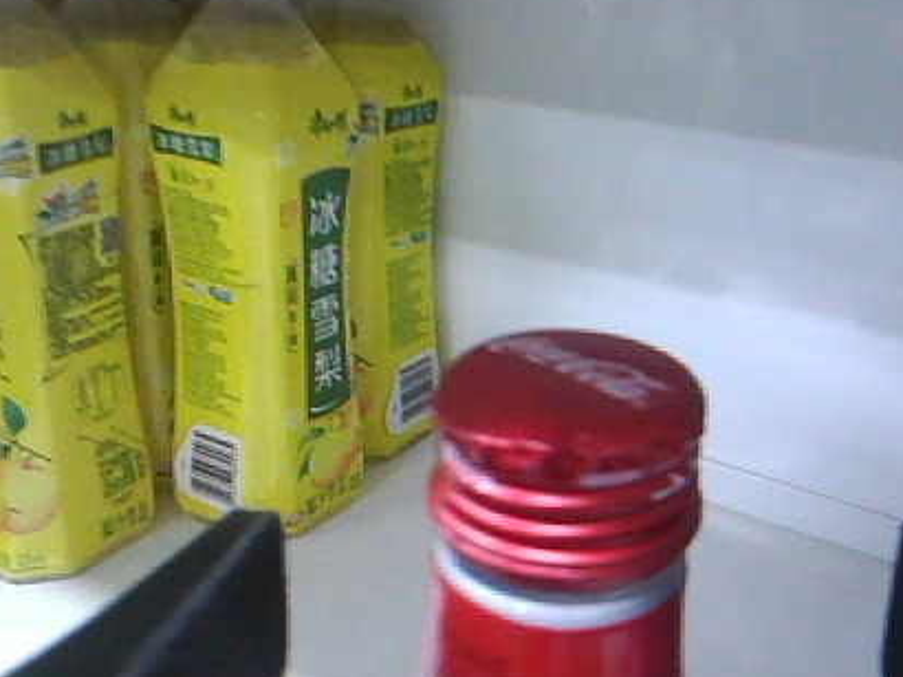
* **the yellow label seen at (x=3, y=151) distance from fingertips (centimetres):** 27
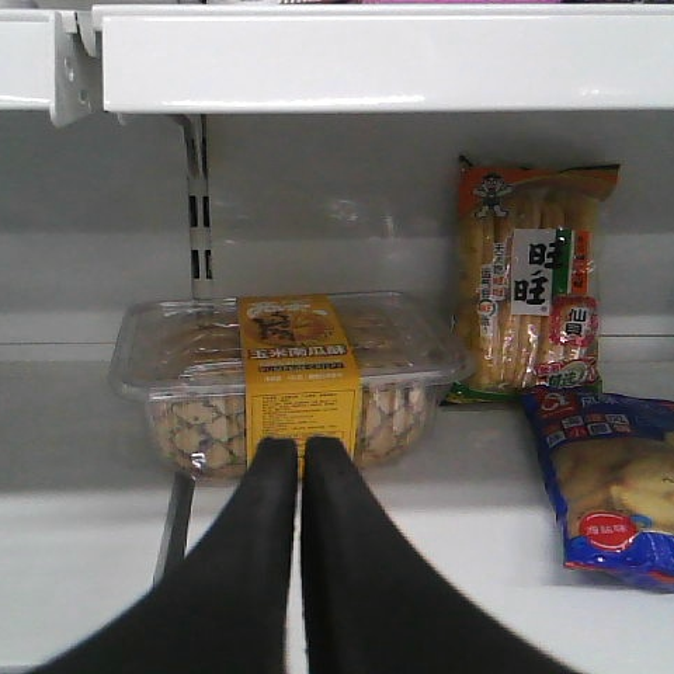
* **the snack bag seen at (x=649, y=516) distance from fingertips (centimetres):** 34
